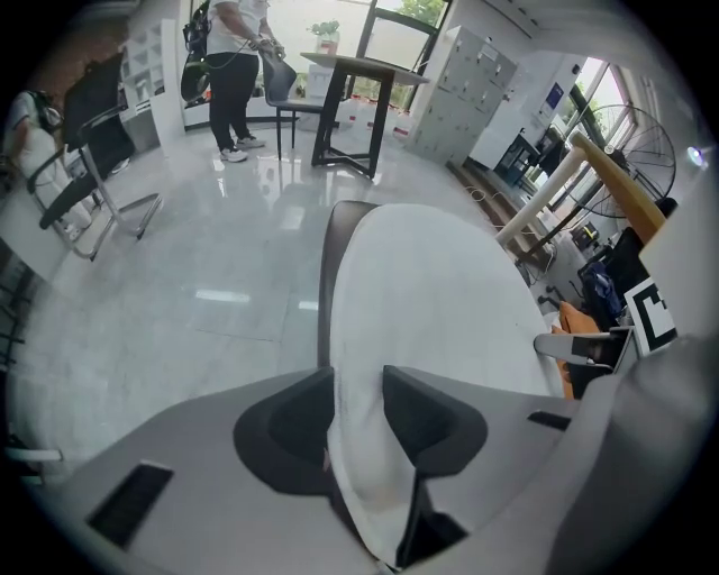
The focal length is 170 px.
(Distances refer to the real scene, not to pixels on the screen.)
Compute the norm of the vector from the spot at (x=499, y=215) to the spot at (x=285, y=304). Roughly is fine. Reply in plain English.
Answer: Around 242 centimeters.
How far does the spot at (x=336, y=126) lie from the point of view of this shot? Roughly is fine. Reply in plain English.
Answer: Roughly 225 centimeters.
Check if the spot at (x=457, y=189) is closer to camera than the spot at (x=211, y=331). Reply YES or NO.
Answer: NO
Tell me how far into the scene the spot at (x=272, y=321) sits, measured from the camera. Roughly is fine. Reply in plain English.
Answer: Somewhere near 61 centimeters.
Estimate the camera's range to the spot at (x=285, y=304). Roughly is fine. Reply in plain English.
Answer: I'd say 66 centimeters.
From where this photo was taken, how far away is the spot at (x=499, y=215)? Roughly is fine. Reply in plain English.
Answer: Roughly 165 centimeters.
